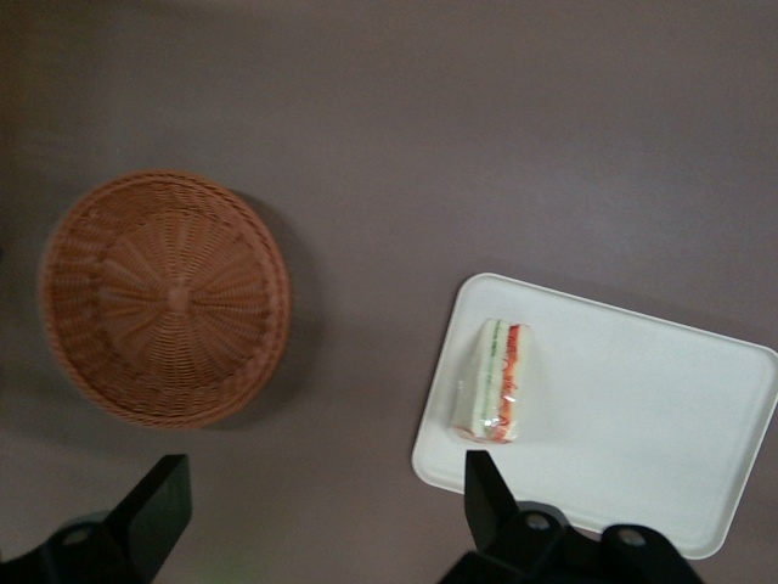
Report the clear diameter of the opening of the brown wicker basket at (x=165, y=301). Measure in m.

0.273 m

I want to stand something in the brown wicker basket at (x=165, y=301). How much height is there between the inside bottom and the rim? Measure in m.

0.043 m

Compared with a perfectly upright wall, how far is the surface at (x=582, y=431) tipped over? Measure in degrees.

90 degrees

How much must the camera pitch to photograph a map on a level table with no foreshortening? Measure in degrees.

6 degrees

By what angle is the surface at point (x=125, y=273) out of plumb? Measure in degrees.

88 degrees

